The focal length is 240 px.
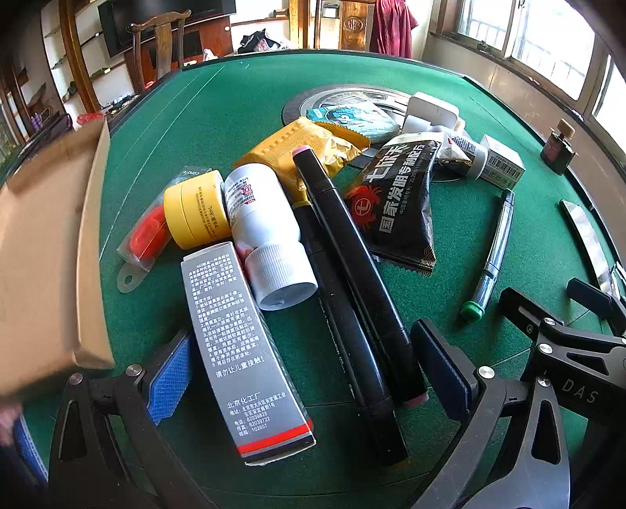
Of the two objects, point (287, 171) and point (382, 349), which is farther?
point (287, 171)

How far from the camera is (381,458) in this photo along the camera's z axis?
7.8cm

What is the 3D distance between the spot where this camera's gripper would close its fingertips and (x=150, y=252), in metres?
0.111

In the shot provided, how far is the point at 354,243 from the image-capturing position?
0.110 meters

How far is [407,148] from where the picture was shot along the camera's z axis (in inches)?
5.35

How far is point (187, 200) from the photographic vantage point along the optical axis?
0.117 meters

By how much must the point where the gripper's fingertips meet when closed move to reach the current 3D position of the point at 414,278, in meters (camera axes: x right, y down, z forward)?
(0.062, -0.022, 0.004)

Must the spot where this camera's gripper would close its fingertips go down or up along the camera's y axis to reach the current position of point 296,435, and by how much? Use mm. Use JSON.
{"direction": "down", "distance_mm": 26}

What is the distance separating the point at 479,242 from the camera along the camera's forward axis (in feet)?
0.489

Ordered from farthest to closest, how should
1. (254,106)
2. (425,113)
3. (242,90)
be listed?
(242,90) → (254,106) → (425,113)

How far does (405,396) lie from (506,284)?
113mm

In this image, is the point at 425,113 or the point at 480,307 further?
the point at 425,113

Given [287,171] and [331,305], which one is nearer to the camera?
[331,305]

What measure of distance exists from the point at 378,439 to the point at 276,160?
16.7 cm

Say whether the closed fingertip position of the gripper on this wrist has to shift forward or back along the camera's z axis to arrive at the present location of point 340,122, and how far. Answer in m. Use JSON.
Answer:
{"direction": "forward", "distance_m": 0.060}

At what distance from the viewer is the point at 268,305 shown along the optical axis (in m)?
0.107

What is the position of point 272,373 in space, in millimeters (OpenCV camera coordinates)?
(-14, 42, 79)

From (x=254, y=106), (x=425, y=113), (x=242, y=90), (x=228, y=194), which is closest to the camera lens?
(x=228, y=194)

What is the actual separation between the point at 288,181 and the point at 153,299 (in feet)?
0.367

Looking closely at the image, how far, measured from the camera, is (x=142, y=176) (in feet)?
0.622

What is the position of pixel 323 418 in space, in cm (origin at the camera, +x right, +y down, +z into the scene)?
(0.6, 7.6, 9.6)

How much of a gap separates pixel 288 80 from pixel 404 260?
1.181ft

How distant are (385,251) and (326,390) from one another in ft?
0.237

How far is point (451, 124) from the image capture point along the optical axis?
0.576 feet

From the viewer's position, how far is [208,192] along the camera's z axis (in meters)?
0.118

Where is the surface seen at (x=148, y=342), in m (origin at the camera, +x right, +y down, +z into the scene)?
(-0.094, 0.049, 0.111)

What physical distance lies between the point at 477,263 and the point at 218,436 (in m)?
0.188
